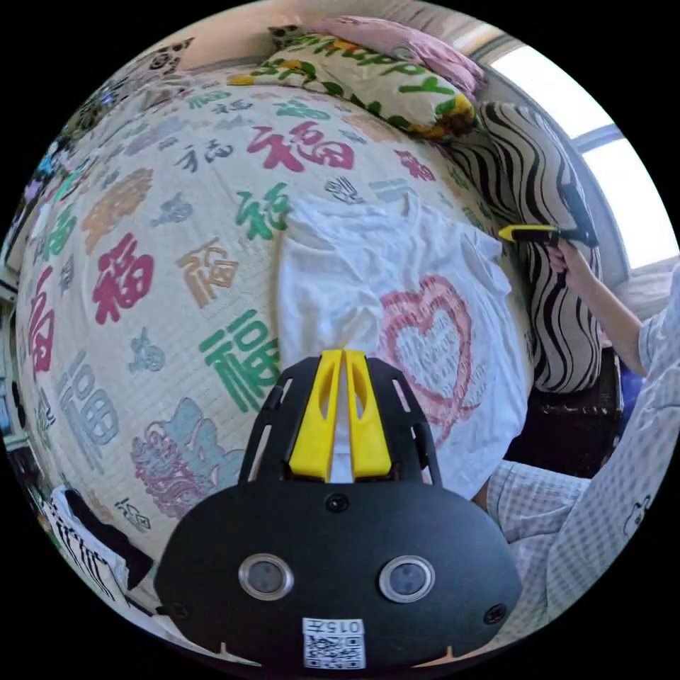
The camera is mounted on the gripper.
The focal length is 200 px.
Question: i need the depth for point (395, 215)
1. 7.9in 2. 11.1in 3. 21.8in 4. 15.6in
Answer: 2

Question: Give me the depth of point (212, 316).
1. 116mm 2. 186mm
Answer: 2

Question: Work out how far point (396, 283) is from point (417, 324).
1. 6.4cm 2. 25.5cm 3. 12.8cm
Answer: 1

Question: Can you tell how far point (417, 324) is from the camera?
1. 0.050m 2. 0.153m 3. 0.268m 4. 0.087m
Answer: 3

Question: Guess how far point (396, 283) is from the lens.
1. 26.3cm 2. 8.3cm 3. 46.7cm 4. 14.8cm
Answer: 1

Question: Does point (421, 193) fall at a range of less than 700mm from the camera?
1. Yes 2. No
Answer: 1

